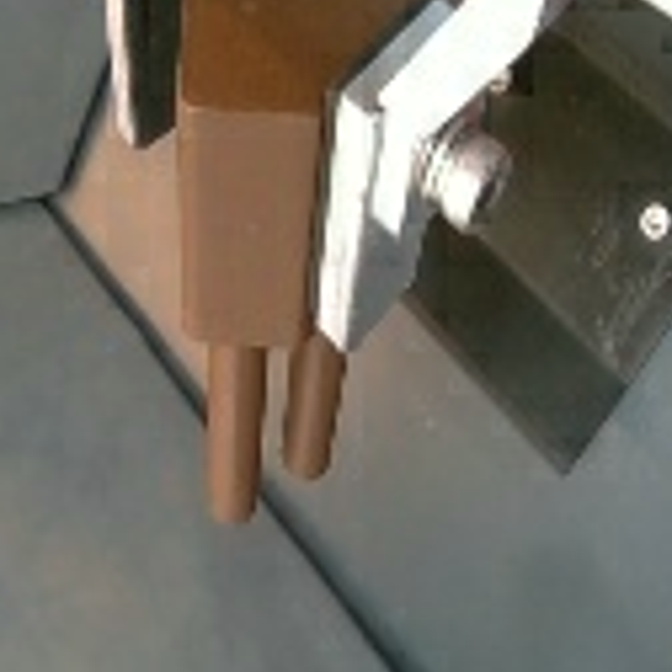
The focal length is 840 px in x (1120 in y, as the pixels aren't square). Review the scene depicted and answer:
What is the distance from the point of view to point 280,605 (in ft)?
1.352

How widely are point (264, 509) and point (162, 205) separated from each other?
0.138 metres

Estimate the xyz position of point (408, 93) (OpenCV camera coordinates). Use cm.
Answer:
(0.8, -2.2, 10.3)

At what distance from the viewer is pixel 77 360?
0.455 metres

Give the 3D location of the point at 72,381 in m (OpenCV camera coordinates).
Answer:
(-0.147, 0.019, 0.450)

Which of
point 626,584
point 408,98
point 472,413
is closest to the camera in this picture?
point 408,98

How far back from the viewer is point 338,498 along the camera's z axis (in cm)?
42.2

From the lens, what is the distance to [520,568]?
0.383 m

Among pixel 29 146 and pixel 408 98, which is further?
pixel 29 146

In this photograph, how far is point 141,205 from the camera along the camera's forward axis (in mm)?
463

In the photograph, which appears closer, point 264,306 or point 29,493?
point 264,306

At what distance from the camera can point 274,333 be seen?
130mm

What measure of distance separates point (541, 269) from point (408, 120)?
0.270 metres

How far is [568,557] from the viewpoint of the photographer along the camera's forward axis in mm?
373

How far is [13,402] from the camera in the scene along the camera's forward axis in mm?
443

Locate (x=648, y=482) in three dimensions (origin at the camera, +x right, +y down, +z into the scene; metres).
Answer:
(0.125, 0.045, 0.356)

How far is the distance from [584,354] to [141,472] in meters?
0.223

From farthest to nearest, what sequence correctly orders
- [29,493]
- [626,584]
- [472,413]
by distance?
[29,493] → [472,413] → [626,584]

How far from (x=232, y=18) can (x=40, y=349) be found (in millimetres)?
377

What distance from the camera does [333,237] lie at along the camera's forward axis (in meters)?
0.116

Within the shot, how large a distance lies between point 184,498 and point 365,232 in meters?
0.335

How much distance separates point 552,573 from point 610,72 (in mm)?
159

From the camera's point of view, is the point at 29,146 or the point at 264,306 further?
the point at 29,146
